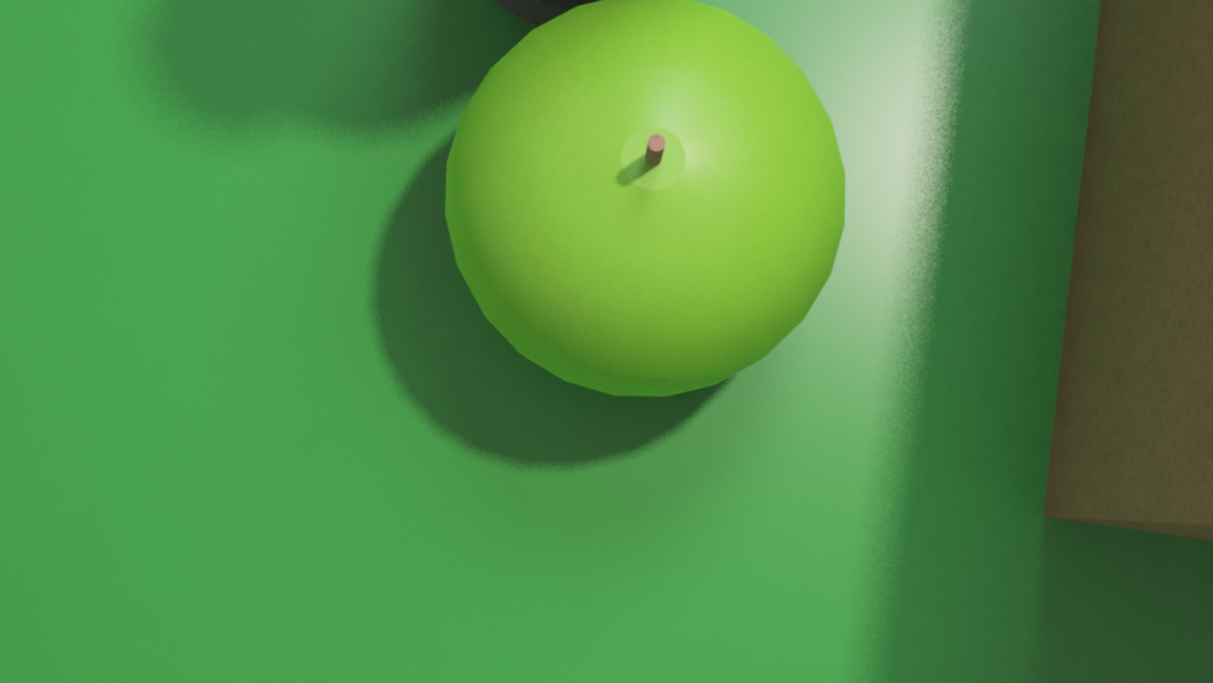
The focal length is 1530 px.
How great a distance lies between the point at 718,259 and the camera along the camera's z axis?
227mm

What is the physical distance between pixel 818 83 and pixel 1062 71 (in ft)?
0.152

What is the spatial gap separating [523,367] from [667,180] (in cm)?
6.9

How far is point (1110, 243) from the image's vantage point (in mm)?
265

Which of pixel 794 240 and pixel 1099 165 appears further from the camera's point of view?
pixel 1099 165

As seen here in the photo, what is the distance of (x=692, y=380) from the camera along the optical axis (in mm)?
244

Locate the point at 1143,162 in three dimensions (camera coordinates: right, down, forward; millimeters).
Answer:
(89, -30, 254)

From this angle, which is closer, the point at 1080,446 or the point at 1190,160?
the point at 1190,160

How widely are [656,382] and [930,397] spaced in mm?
66

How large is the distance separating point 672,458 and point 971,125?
0.084m

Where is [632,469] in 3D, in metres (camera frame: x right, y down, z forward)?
(0.005, 0.023, 0.281)

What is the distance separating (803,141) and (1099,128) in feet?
0.252

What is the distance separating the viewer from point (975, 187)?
0.941ft

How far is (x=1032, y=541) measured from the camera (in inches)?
11.04

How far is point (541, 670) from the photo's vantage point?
27.7 cm

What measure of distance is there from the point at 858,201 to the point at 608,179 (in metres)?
0.078

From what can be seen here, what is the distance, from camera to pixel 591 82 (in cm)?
22.8

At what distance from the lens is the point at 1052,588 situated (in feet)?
0.918

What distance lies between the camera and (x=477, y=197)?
0.235 metres

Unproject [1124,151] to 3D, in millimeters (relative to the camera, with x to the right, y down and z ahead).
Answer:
(90, -33, 265)
